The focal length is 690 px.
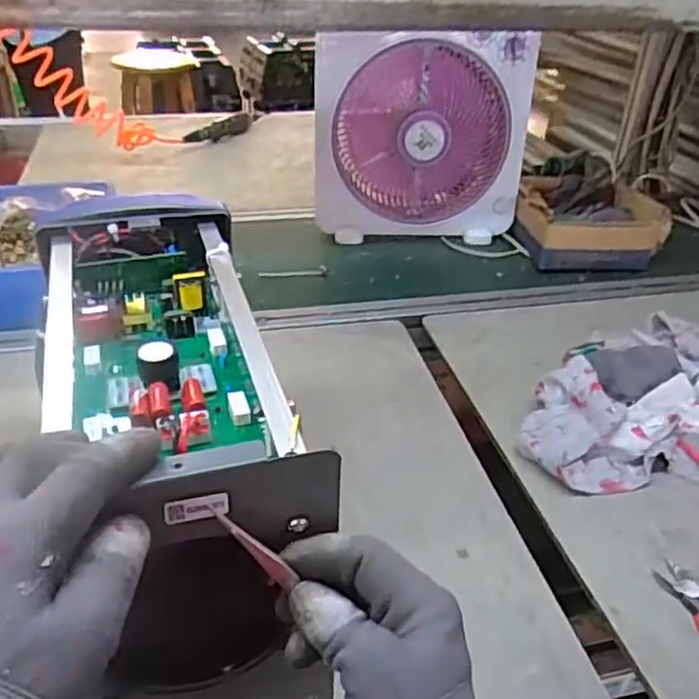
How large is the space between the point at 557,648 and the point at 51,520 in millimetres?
403

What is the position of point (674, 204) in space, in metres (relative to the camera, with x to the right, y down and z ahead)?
(0.616, -0.275, 1.307)

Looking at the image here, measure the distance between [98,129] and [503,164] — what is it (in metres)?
0.889

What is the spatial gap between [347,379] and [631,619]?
1.255ft

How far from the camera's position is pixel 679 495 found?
26.54 inches

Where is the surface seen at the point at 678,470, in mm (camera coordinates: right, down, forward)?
(332, 122, 696)

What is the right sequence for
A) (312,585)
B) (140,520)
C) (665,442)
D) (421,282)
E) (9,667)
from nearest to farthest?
(9,667), (140,520), (312,585), (665,442), (421,282)

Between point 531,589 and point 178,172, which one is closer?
point 531,589

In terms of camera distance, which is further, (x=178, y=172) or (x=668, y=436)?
(x=178, y=172)

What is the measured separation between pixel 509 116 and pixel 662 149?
16.56 inches

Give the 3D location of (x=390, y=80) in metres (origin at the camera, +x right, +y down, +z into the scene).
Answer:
(0.065, -0.424, 1.088)

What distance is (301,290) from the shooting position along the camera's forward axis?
3.207ft

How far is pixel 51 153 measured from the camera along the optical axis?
1.463m

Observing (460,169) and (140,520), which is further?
(460,169)

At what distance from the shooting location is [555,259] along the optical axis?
1.074 metres

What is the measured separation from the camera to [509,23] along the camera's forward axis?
2.708 feet

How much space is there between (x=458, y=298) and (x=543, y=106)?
1.334m

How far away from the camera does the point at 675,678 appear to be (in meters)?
0.504

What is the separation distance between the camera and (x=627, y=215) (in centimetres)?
117.0

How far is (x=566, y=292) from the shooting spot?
3.398ft

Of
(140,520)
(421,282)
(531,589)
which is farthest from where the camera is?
(421,282)

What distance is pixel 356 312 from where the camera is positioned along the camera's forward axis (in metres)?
0.955

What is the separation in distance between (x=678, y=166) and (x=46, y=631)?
152.9 centimetres
